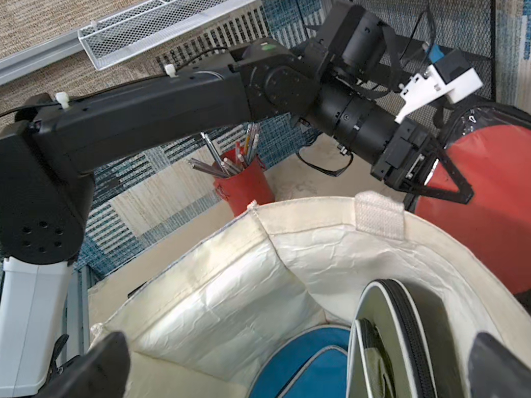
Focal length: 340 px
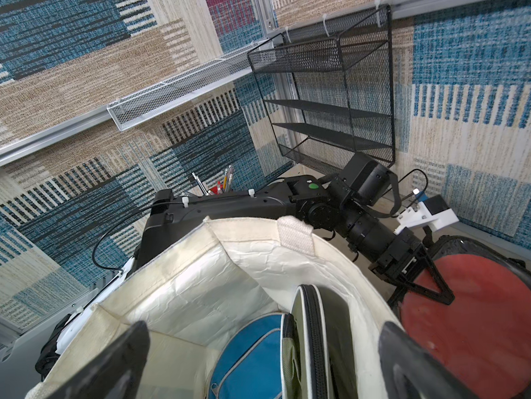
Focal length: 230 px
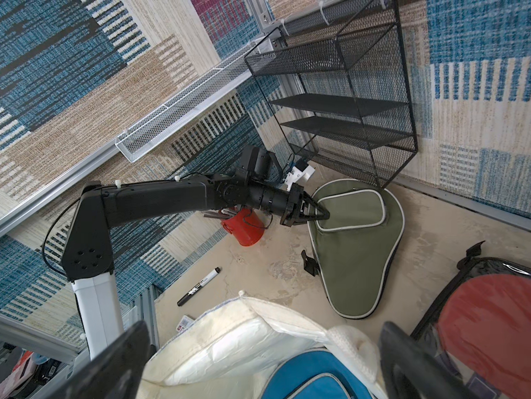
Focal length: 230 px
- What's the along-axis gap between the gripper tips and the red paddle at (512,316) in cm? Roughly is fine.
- 16 cm
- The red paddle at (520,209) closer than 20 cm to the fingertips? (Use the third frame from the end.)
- no
